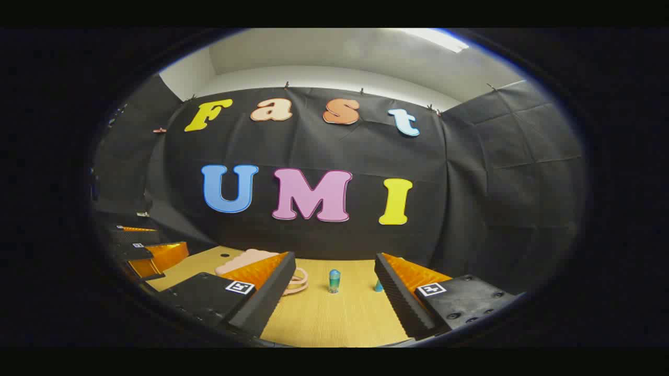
Query: What's the range from the camera to the spot at [278, 143]? Round it. Answer in a sentence.
Result: The depth is 68 centimeters.
Query: Depth reading at the spot at [247, 244]? Round it. Tell me briefly.
Result: 75 centimeters, roughly.
Query: what is distance of the spot at [348, 266] to the camera
Round it. Tell me briefly.
Result: Roughly 73 centimeters.
